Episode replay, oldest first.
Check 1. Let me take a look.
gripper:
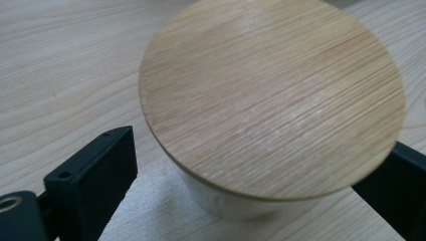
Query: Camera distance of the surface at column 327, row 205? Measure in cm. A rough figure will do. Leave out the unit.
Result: 14
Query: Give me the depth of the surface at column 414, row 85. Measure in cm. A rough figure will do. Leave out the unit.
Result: 19
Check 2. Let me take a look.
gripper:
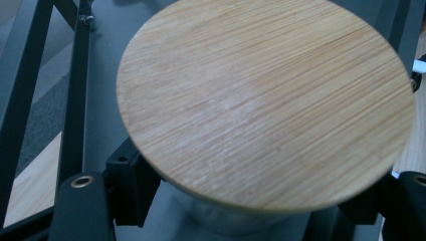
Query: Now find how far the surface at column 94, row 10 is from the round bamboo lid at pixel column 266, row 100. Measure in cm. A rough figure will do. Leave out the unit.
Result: 23
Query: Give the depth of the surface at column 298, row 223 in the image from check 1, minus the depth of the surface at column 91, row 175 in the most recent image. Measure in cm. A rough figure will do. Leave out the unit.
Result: 7
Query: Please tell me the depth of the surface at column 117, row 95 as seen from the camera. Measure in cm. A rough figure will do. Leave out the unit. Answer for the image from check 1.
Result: 18
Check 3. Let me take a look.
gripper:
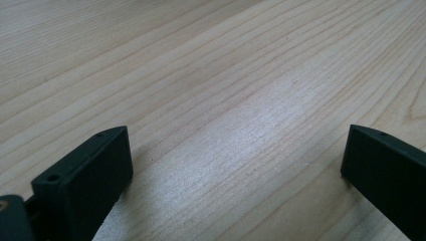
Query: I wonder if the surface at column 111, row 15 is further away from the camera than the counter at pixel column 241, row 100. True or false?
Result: True.
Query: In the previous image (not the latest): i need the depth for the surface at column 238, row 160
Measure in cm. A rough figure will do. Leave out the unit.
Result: 5
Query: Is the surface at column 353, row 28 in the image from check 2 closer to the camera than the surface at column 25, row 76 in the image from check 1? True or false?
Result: True.
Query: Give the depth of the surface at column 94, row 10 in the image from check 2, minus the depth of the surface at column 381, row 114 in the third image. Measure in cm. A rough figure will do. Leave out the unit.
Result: 6
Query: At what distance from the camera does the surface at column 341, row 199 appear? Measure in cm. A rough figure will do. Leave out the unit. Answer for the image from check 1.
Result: 14
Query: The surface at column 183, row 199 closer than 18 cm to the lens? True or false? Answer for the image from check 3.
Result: True.
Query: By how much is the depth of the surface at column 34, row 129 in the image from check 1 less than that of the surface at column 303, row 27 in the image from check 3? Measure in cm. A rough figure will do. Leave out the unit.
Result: 3
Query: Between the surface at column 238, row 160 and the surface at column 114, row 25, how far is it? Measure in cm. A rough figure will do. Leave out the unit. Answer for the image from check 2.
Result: 21
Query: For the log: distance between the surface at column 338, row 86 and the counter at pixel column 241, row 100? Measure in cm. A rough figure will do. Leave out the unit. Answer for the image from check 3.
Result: 7
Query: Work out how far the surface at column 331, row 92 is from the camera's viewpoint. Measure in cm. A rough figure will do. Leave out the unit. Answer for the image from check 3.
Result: 16
